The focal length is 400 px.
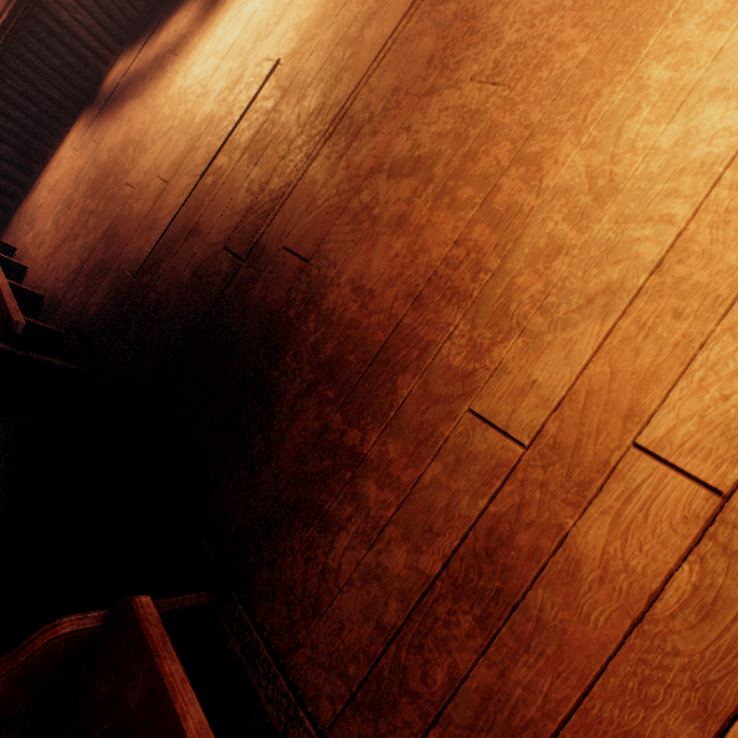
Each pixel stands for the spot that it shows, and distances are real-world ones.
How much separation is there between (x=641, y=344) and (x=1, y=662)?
2208 mm

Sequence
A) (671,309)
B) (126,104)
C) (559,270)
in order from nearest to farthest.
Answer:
(671,309)
(559,270)
(126,104)

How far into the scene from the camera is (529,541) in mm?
1270

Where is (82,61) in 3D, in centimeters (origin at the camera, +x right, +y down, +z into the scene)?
(-349, -375, 490)

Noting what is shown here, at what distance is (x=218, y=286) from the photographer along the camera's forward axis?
2522 mm

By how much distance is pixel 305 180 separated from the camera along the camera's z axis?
2434 millimetres

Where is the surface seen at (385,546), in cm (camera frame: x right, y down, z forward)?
(6, 67, 149)

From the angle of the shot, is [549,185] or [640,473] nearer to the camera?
[640,473]

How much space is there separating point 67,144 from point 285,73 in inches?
148

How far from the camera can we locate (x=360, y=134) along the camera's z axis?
2.32 m

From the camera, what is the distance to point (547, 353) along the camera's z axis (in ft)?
4.68

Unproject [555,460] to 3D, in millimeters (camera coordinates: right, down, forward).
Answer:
(619, 302, 1307)

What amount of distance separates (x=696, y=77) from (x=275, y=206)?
2.07 meters

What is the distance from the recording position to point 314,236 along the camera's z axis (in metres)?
2.23

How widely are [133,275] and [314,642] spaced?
2857 millimetres

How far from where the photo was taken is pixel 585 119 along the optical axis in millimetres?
1650

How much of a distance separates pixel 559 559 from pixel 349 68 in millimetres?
2925

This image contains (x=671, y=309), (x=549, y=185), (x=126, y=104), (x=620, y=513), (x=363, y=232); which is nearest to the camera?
(x=620, y=513)

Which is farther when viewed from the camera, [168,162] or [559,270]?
[168,162]

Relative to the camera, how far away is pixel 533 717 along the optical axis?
3.70 feet

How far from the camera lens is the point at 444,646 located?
1292 millimetres

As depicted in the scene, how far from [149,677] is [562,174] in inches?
89.6

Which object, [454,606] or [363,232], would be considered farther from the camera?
[363,232]
